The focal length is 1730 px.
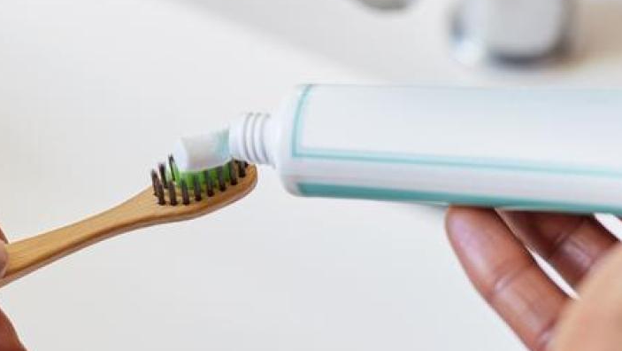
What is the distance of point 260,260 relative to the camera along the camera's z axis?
76 centimetres

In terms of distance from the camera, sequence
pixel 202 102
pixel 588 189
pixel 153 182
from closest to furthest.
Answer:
pixel 588 189 → pixel 153 182 → pixel 202 102

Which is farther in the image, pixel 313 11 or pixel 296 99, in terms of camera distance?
pixel 313 11

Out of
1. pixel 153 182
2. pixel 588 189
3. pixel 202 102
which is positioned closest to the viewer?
pixel 588 189

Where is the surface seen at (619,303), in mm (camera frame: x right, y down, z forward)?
(77, 32, 436)

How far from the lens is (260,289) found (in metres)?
0.77

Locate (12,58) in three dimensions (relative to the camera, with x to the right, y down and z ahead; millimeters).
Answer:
(-139, -54, 804)

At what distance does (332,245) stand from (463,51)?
4.3 inches

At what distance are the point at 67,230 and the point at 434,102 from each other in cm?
14

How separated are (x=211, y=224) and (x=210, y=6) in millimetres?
109

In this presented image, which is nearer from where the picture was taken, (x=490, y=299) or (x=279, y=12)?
(x=490, y=299)

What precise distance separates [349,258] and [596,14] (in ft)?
0.57

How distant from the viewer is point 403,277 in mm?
751

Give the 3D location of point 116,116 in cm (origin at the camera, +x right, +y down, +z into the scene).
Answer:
(-9, -3, 76)

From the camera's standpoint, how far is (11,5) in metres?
0.81

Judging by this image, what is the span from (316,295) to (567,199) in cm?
27

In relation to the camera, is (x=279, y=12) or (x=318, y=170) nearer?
(x=318, y=170)

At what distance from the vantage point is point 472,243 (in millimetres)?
565

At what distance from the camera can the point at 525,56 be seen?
2.57ft

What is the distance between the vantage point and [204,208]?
0.59 metres

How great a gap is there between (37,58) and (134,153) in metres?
0.14

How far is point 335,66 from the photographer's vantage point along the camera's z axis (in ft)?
2.51

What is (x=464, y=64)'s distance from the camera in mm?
787
